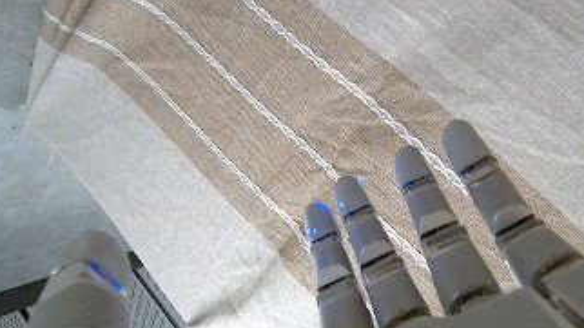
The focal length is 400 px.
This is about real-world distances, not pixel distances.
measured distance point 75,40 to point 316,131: 57 cm.
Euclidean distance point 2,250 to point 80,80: 72 cm.
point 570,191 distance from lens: 41 cm.
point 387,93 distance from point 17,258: 135 cm.
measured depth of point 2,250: 134 cm.
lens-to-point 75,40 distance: 91 cm.
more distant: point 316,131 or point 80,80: Point 80,80.
